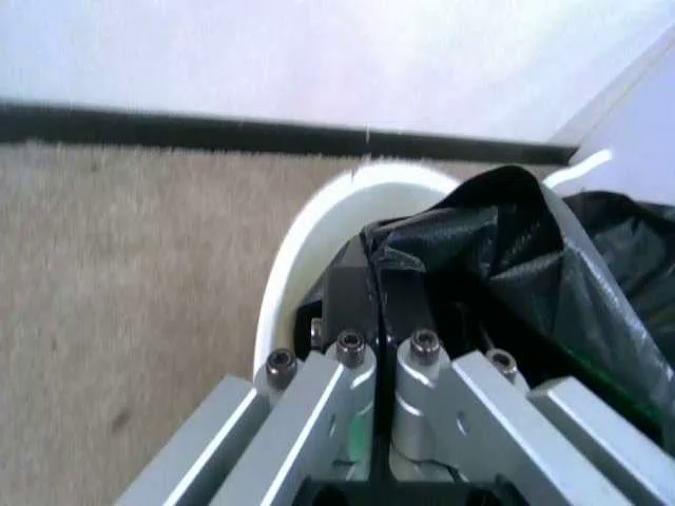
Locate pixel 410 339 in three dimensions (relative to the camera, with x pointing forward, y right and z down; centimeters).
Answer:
(9.4, 2.1, 1.8)

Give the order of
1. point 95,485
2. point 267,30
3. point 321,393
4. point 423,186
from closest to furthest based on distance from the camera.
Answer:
point 321,393 → point 423,186 → point 95,485 → point 267,30

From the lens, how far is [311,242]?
0.722 ft

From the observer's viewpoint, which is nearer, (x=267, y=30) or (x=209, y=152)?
(x=267, y=30)

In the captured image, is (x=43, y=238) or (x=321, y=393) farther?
(x=43, y=238)

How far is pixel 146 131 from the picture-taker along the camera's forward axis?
50.3 cm

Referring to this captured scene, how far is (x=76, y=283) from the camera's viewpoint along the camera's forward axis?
41.4 cm

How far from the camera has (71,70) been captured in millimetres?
421

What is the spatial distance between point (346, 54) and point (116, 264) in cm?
39.3

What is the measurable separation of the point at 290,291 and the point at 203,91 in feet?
1.266

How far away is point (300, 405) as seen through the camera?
0.073 m

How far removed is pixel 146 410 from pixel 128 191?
238 millimetres

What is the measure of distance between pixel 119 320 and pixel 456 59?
599 millimetres

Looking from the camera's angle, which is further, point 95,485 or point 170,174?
point 170,174

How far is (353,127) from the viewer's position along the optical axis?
2.073 feet

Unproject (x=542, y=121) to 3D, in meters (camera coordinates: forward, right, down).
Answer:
(0.801, 0.489, -0.231)

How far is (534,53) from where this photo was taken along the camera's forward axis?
0.639m

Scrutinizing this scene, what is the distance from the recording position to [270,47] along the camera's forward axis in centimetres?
47.9

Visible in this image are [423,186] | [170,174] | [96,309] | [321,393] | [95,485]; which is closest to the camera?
[321,393]

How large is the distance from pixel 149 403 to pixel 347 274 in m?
0.368

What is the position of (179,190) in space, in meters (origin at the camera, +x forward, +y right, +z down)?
(0.514, -0.235, -0.071)

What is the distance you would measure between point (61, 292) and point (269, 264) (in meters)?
0.256

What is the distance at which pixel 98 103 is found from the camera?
459 millimetres
